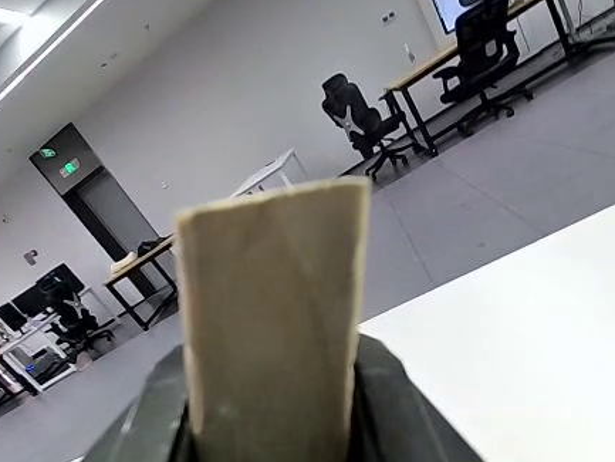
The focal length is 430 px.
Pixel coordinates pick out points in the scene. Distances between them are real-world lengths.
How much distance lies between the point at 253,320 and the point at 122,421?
0.025 m

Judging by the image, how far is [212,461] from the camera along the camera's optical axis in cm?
5.9

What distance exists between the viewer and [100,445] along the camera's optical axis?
57 mm

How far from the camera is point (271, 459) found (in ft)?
0.197

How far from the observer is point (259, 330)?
5.9 centimetres

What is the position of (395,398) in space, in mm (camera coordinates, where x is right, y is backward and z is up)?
(13, -63, -25)

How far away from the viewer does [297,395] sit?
5.9 cm

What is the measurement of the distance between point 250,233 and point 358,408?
30 mm

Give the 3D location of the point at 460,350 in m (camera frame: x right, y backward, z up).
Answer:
(0.126, -0.348, -0.098)

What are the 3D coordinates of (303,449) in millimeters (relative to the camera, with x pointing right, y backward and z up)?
(-1, -60, -33)

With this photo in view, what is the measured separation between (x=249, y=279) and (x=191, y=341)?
1.2 cm

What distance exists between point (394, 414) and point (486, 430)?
256mm

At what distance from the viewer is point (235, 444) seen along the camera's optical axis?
59 millimetres

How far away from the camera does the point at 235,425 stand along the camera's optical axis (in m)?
0.059

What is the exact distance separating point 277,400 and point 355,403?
0.040ft

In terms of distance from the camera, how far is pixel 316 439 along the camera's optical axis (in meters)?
0.060

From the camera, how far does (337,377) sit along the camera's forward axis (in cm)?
6.0
